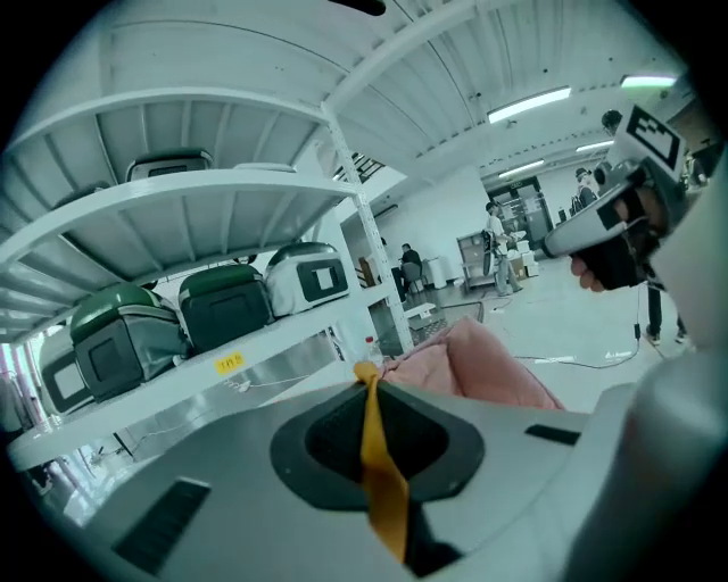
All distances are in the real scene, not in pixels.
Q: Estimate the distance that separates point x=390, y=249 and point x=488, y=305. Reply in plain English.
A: About 2.84 m.
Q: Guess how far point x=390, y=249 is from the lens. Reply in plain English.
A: That's 4.54 m.
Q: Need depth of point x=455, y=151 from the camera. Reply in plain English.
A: The camera is 2.30 m from point x=455, y=151.
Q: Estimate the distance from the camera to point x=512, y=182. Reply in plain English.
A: Maybe 3.68 m.
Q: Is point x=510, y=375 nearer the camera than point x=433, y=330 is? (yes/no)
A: yes
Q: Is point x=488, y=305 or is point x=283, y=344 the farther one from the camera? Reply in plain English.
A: Point x=488, y=305, I'd say.
